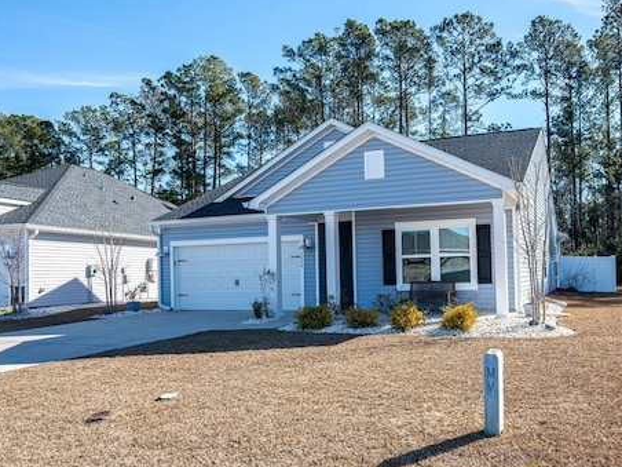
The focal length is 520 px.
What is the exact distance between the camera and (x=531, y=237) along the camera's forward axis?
9.90 m

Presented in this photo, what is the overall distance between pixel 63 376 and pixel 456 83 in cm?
2878

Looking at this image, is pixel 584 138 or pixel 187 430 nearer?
pixel 187 430

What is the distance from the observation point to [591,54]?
3028 cm

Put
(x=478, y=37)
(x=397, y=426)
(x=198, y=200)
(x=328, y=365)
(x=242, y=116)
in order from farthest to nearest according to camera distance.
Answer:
(x=242, y=116), (x=478, y=37), (x=198, y=200), (x=328, y=365), (x=397, y=426)

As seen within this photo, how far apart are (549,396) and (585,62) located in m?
31.1

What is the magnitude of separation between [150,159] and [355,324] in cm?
3205

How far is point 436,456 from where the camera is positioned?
12.2 feet

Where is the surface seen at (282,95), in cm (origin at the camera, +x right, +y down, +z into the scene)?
(-169, -853, 3280)

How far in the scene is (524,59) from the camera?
100 ft

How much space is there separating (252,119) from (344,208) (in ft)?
86.2

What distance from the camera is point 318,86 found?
1245 inches

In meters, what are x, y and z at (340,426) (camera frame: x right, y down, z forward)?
(0.26, 1.67, 4.49)

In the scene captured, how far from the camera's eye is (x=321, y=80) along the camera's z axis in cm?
3158

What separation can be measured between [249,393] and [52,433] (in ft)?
6.24

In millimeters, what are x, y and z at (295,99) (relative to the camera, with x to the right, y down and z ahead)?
(-909, -8110, 32093)

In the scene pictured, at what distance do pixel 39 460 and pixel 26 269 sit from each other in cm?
1563

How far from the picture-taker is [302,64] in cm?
3182

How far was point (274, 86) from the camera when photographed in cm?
3284

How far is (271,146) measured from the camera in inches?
1446

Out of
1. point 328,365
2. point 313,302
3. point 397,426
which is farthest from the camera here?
point 313,302

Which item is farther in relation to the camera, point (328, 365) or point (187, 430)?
point (328, 365)
